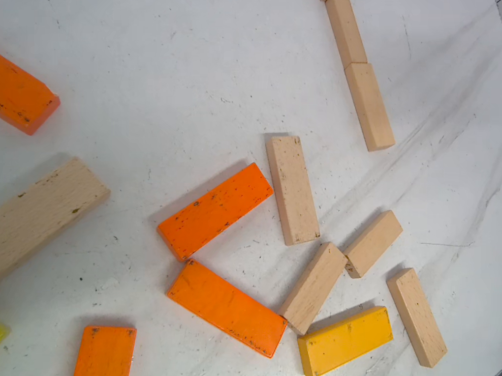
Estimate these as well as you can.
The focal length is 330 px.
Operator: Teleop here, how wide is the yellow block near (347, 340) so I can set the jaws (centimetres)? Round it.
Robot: 3 centimetres
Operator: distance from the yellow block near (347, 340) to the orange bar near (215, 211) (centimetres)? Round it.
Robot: 15 centimetres
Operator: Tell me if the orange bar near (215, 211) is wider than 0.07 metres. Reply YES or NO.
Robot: NO
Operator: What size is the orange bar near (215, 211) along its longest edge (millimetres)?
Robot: 89 millimetres
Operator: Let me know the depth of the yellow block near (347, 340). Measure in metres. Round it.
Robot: 0.28 metres
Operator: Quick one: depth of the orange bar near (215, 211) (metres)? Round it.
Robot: 0.25 metres
